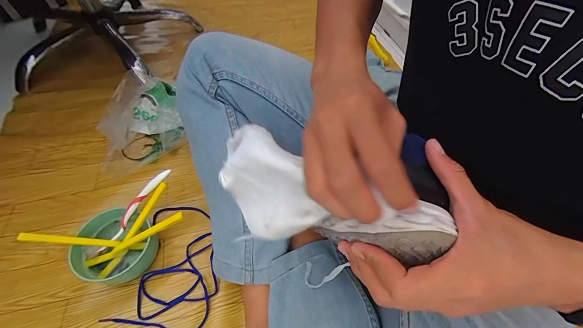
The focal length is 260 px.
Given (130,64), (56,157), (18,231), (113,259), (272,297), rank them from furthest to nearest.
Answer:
(130,64) → (56,157) → (18,231) → (113,259) → (272,297)

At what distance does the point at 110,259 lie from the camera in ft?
1.328

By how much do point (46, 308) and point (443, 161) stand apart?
558 millimetres

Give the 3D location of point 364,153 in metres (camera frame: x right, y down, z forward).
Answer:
(0.045, -0.006, 0.159)

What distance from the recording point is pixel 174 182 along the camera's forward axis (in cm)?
52.0

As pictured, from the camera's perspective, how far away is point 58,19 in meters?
0.732

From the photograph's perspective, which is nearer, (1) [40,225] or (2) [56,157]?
(1) [40,225]

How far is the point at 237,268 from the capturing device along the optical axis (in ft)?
1.160

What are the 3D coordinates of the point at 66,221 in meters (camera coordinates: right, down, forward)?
(-0.395, 0.102, 0.462)

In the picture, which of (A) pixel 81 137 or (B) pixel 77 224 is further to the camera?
(A) pixel 81 137

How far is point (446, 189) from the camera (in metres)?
0.202

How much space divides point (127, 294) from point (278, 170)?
36.1 centimetres

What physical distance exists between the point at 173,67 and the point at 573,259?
0.823m

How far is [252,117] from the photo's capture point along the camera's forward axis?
14.43 inches

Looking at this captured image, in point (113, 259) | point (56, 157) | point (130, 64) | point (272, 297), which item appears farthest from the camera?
point (130, 64)

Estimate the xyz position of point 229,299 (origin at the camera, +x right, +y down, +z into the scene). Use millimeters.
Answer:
(-94, 207, 400)

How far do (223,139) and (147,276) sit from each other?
0.255 m

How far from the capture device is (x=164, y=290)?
408 millimetres

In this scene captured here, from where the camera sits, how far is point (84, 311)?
1.269ft

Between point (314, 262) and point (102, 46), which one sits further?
point (102, 46)

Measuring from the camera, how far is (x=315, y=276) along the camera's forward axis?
1.098ft

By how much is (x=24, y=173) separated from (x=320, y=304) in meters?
0.611

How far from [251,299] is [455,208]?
0.279 m
